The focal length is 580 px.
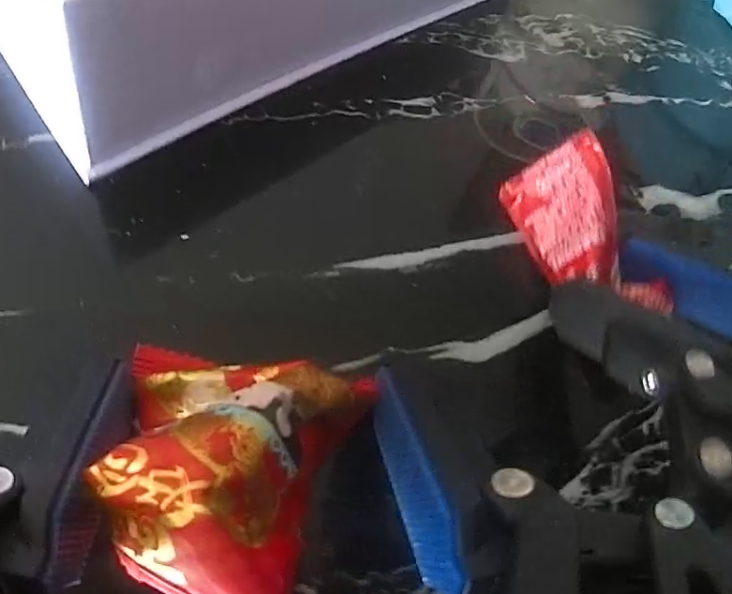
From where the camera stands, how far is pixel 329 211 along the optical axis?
0.158m

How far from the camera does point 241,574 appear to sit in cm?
7.4

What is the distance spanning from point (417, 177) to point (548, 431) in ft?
0.275

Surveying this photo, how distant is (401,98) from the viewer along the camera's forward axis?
186 mm

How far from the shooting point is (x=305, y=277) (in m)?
0.148

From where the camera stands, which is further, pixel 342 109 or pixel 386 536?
pixel 342 109

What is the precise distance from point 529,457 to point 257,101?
0.131 m

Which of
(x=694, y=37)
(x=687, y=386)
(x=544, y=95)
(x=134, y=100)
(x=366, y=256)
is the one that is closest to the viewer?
(x=687, y=386)

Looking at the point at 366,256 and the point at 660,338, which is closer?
the point at 660,338

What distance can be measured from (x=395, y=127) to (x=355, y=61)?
0.106 feet

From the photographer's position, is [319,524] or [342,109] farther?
[342,109]

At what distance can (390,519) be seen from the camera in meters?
0.127

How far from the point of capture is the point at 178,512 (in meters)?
0.075

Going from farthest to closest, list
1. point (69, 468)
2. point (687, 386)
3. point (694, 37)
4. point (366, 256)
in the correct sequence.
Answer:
point (694, 37) > point (366, 256) > point (687, 386) > point (69, 468)

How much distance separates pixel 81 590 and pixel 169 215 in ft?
0.320

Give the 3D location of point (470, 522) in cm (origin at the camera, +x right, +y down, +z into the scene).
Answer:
(1.6, 3.3, 7.9)

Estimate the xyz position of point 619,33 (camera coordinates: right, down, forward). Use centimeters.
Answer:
(13.5, -12.5, 25.0)

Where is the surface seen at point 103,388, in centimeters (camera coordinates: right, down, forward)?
(-4.8, 1.8, 9.9)

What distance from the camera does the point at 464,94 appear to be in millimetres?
195

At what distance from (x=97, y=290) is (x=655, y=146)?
215 millimetres

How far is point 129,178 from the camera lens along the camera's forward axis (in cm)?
14.6

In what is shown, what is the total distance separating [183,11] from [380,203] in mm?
76

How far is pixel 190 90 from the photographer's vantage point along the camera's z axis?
0.144 m
